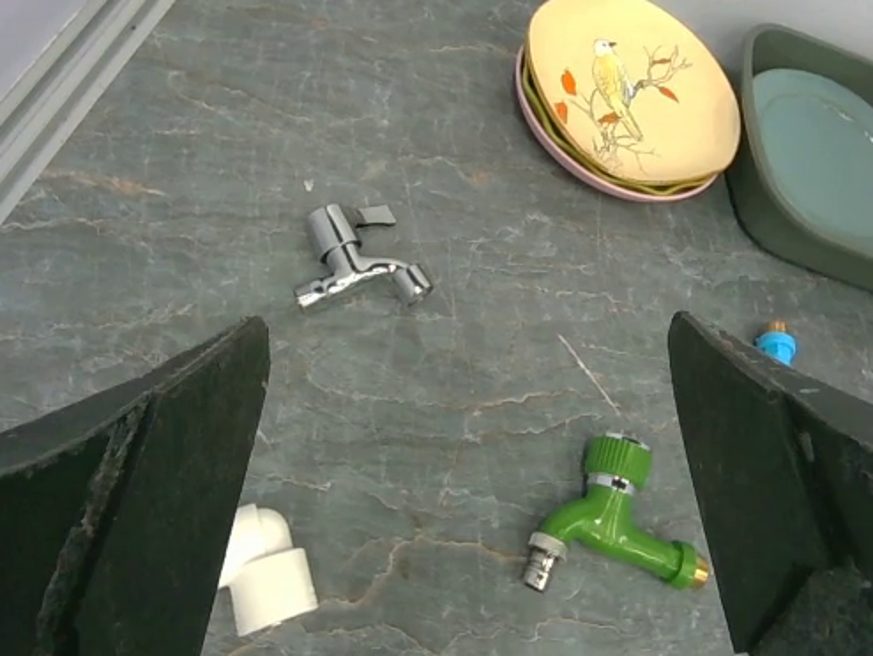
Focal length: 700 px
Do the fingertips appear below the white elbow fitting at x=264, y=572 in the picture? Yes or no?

No.

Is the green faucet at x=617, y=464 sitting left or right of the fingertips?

right

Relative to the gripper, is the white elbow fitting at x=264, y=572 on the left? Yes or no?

Yes.

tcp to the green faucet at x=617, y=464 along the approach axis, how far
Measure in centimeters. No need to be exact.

8

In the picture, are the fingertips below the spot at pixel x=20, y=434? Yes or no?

No.

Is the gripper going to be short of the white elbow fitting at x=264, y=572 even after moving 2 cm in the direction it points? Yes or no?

No.

